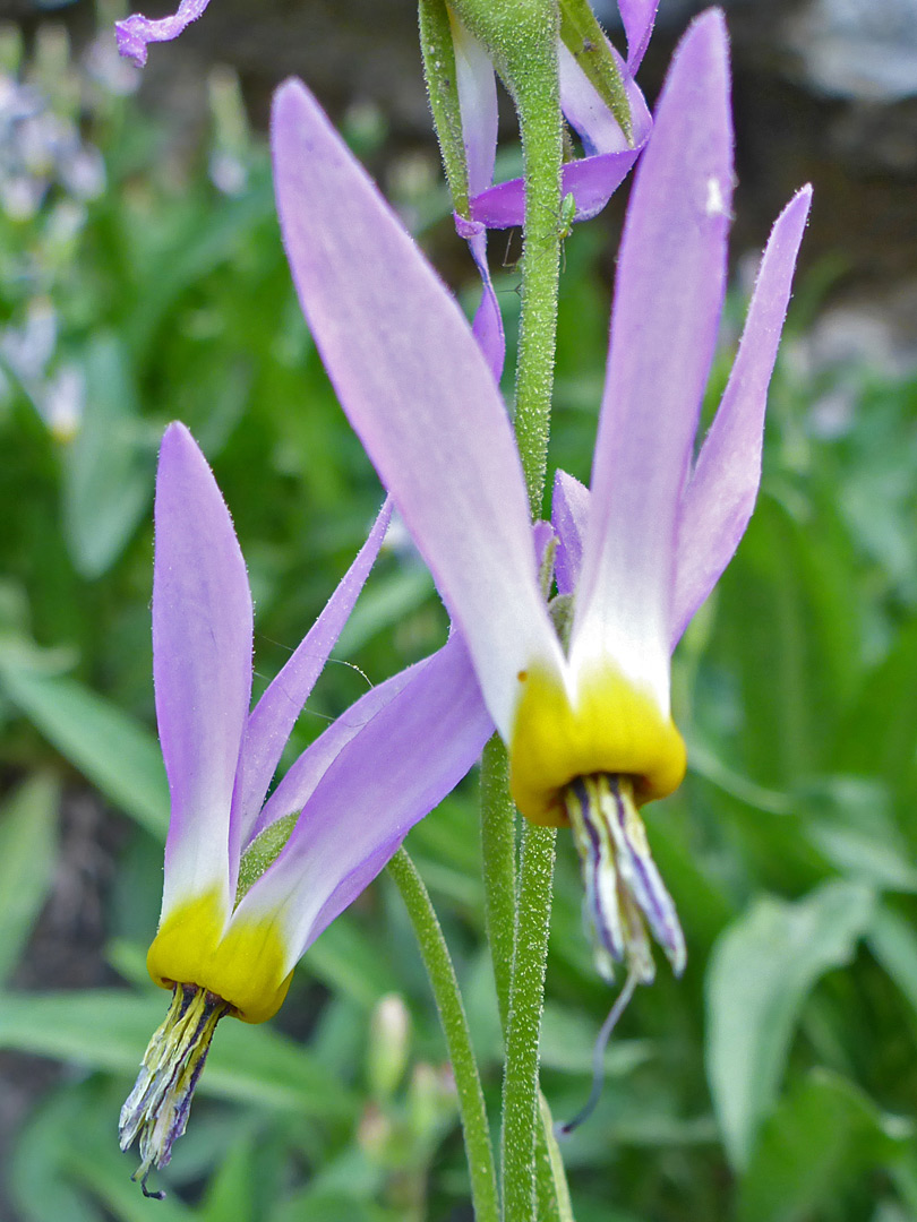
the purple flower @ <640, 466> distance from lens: 57 millimeters.
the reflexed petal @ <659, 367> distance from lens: 56 millimeters.
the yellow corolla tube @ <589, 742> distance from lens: 57 millimeters.
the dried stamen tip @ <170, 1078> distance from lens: 63 millimeters.
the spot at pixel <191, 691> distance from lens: 64 millimeters.
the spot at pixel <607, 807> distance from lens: 57 millimeters.
